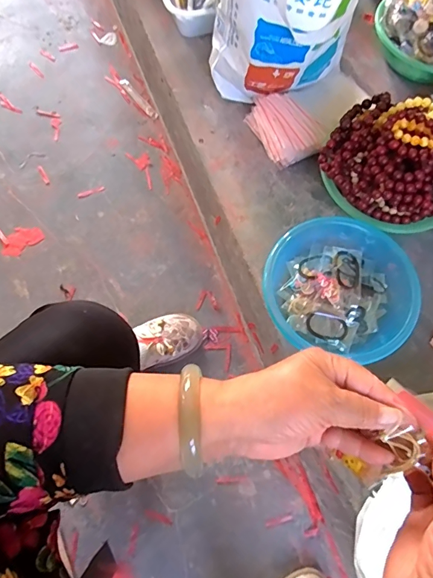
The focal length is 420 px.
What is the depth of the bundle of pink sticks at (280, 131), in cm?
74.6
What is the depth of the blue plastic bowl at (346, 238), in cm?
64.8
